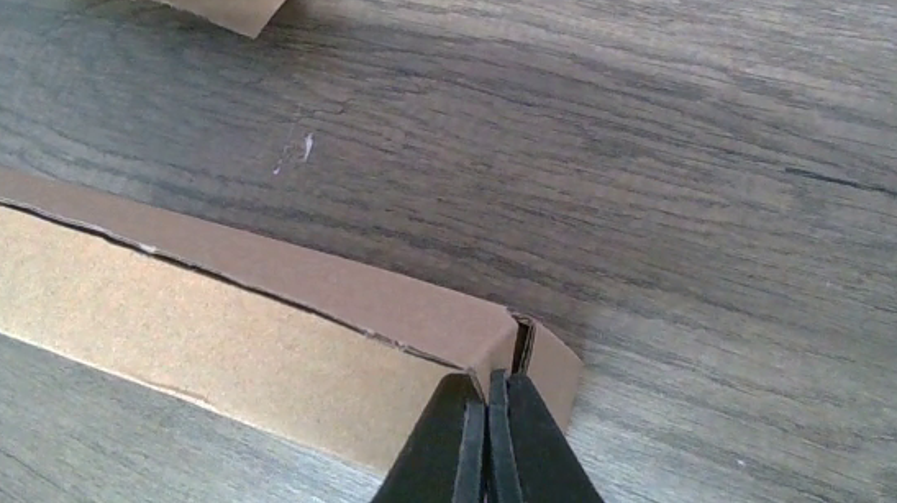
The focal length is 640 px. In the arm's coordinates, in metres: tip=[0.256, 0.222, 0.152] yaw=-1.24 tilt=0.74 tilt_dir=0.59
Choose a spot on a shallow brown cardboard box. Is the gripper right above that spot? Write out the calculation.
Shallow brown cardboard box: pixel (322, 349)
Going straight down, the gripper lands at: (484, 412)
Error right in the picture ≈ -0.022 m
Error up in the picture ≈ 0.009 m
Picture right, in the arm's axes = (cos(yaw), sin(yaw)) = (cos(-1.24), sin(-1.24)) = (0.325, -0.946)
Picture up, in the arm's axes = (-sin(yaw), cos(yaw)) = (0.946, 0.325)
Move = error right * picture right + error up * picture up = -0.022 * (0.325, -0.946) + 0.009 * (0.946, 0.325) = (0.001, 0.024) m
New position = tip + move = (0.256, 0.222) + (0.001, 0.024) = (0.257, 0.246) m
Length of the move = sqrt(0.001^2 + 0.024^2) = 0.024 m
Lined up (within 0.02 m)? 0.024 >= 0.02, so no
